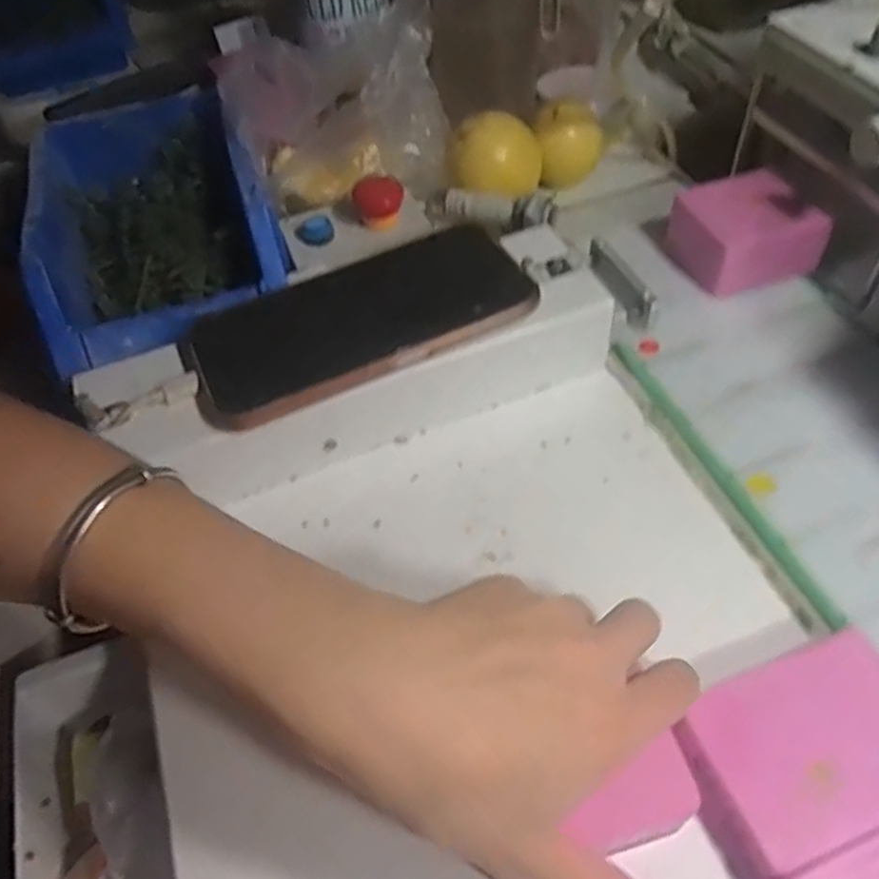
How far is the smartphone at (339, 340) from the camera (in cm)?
36.4
